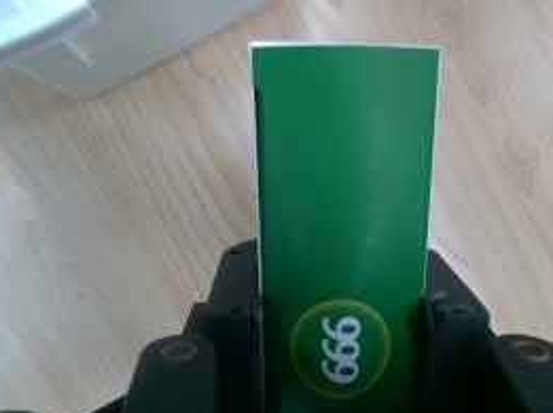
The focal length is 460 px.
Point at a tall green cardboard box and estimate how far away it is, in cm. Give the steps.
Position in the image: (344, 96)
Edges: (261, 275), (424, 275)
Apparent size = 424 - 261 = 163 px
Physical size ≈ 2.8 cm
Distance = focal length * physical size / apparent size = 460 * 2.8 / 163 = 7.9 cm
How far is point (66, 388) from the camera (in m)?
0.284
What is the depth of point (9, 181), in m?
0.264
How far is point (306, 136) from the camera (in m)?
0.075
